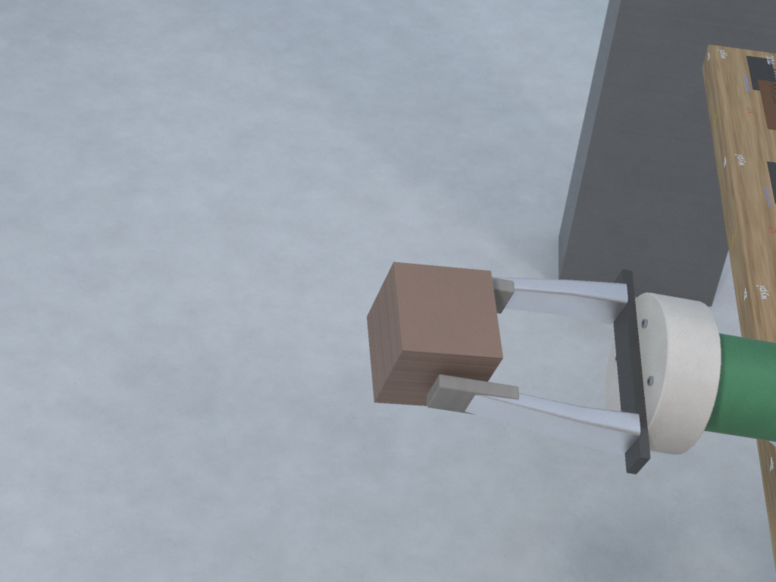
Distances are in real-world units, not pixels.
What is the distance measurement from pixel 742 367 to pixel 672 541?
52.08 inches

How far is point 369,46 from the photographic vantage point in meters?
3.01

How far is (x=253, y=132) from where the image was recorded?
107.27 inches

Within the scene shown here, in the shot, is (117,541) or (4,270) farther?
(4,270)

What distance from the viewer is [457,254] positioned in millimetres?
2503

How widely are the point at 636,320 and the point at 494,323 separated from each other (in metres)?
0.09

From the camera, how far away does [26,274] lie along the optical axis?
92.36 inches

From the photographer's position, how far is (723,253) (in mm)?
2392

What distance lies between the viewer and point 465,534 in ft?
6.62

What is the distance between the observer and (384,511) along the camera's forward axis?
2.04 metres

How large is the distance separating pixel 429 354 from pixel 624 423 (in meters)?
0.10

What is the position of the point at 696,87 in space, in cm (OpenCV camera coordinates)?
(44.5, -29.4, 222.0)

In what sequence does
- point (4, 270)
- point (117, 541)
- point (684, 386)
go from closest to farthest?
1. point (684, 386)
2. point (117, 541)
3. point (4, 270)

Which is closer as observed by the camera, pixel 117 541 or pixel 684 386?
pixel 684 386

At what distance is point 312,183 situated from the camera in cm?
261.9

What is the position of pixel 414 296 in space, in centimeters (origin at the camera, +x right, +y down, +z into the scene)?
(1.3, 0.3, 74.0)

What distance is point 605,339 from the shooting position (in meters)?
2.37

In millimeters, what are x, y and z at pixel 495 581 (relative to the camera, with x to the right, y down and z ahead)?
(137, 370, 1958)

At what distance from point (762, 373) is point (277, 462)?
136.7 centimetres

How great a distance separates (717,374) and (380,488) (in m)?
1.34

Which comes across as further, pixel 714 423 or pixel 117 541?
pixel 117 541

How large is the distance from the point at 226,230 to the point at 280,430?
47.0 centimetres

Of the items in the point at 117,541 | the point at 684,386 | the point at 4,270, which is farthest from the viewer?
the point at 4,270
